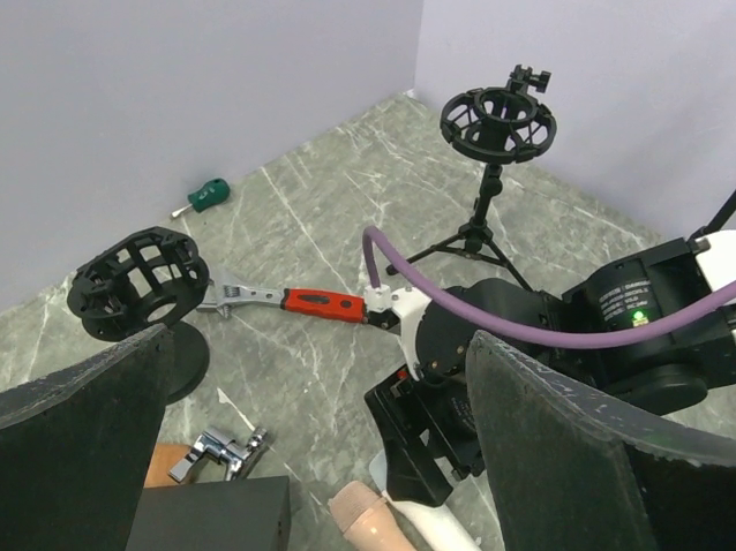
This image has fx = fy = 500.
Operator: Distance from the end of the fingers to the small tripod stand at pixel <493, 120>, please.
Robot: Close to 31.9 cm.
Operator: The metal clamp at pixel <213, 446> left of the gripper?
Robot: Yep.
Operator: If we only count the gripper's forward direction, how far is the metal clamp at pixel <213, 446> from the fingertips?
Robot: About 10.1 cm along the axis.
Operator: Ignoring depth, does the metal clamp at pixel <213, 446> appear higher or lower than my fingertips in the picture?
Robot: The metal clamp at pixel <213, 446> is lower in the picture.
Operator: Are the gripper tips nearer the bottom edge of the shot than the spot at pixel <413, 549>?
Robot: Nope.
